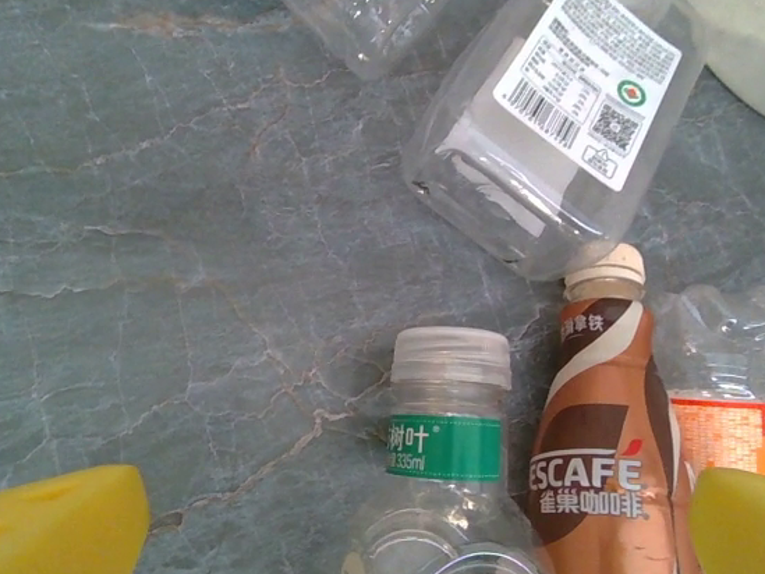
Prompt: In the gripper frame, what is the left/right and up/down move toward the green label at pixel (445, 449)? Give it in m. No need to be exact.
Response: Right by 0.01 m; down by 0.04 m

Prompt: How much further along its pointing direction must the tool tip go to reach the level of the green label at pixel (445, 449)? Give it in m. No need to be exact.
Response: 0.06 m

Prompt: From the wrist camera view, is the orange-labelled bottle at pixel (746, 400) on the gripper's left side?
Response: No

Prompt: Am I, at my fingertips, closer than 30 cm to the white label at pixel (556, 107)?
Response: Yes

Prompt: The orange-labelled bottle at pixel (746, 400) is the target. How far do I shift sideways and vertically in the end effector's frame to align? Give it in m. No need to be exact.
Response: Right by 0.12 m; down by 0.05 m

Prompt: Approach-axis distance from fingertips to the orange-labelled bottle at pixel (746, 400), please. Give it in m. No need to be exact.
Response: 0.10 m

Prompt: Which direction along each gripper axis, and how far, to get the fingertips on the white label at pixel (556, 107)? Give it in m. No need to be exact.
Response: Right by 0.05 m; up by 0.04 m; forward by 0.14 m

